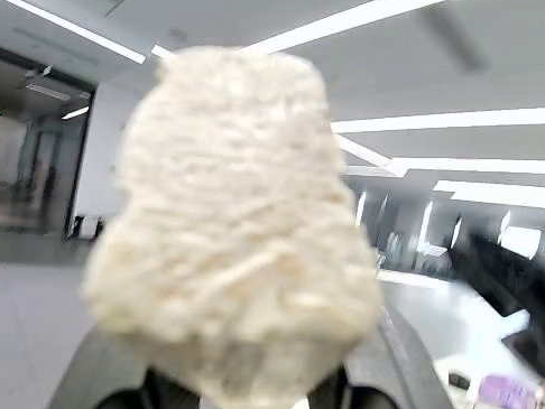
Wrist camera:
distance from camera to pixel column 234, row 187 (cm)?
5.8 cm or so.

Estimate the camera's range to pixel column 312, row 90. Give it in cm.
Its depth is about 6.8 cm.

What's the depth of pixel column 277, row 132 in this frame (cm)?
The depth is 6.1 cm.

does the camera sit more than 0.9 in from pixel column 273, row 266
Yes

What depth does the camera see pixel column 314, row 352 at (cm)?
Depth: 5.6 cm.

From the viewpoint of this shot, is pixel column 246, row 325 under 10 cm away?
Yes

